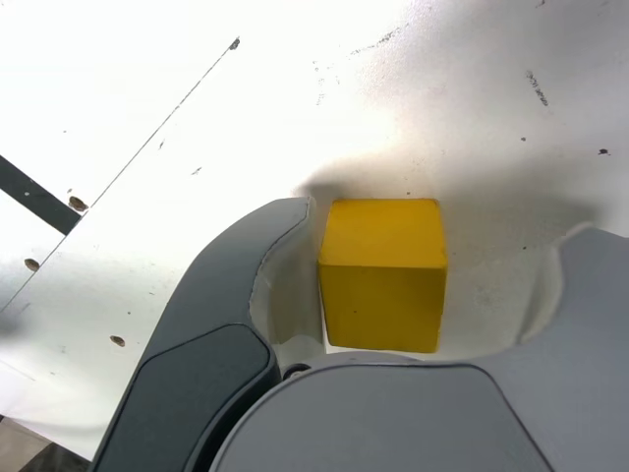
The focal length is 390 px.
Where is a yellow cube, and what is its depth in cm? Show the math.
Pixel: (383, 260)
Endpoints: (319, 276), (445, 276)
Apparent size = 445 − 319 = 126 px
Actual size ≈ 3.8 cm
Depth = focal length × actual size ÷ apparent size = 390 × 3.8 ÷ 126 = 11.8 cm
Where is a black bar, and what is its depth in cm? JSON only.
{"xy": [27, 192], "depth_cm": 18.0}
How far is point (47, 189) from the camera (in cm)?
17.7
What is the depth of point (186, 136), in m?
0.147
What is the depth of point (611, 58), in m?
0.108
